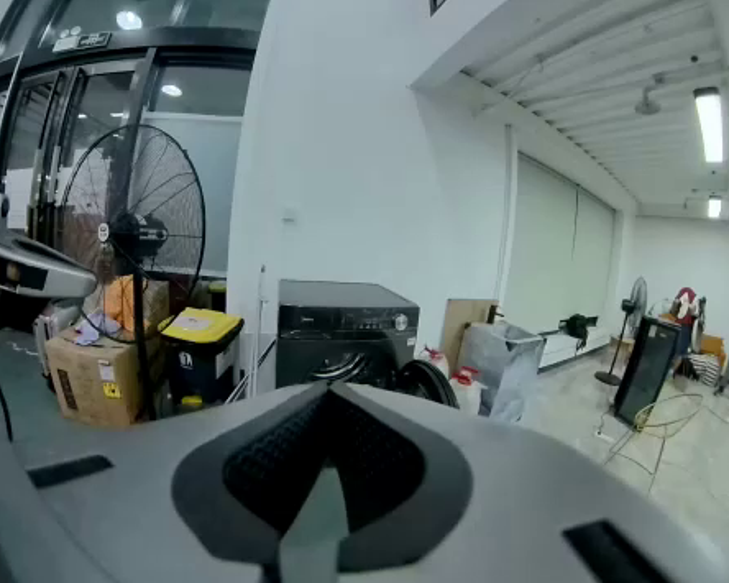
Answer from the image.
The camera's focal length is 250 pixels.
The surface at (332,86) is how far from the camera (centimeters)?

~136.6 cm

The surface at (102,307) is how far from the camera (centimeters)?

~96.5 cm

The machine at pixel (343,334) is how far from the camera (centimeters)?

~94.8 cm

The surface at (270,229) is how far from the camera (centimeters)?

~145.6 cm

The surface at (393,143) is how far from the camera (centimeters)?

~161.0 cm

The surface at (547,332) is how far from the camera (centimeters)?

~307.1 cm

